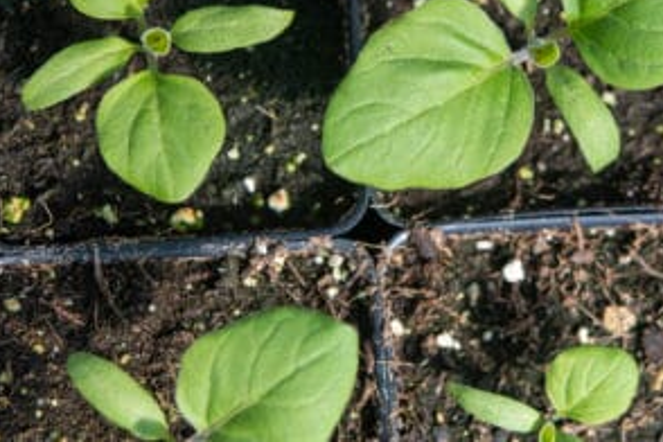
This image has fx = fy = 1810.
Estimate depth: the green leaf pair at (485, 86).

30.3 cm

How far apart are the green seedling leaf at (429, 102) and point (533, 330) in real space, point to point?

7.5 cm

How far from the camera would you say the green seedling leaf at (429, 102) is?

29.6 cm

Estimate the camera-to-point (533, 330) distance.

35.5 cm

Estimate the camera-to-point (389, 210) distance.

35.1 cm

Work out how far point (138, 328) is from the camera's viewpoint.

35.0 cm

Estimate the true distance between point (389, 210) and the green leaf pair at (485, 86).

5.7 cm

